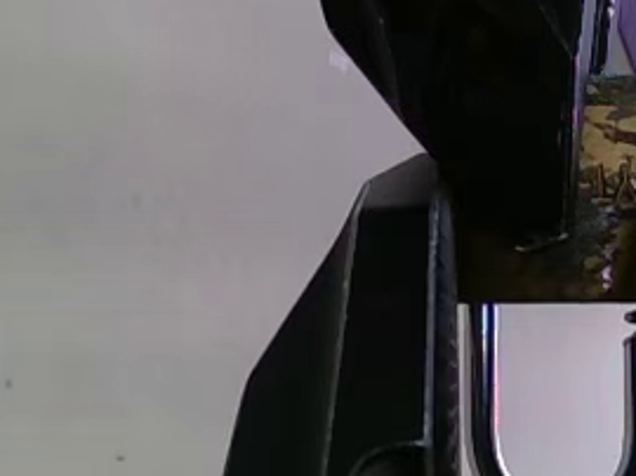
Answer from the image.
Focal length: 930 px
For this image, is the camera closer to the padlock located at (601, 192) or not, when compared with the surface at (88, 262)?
yes

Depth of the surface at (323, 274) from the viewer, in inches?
2.9 inches

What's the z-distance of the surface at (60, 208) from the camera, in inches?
7.2 inches

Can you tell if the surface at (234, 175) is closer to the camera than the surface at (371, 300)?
no

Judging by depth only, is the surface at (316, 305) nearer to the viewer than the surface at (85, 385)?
yes

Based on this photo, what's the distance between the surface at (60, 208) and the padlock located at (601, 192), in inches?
4.7 inches

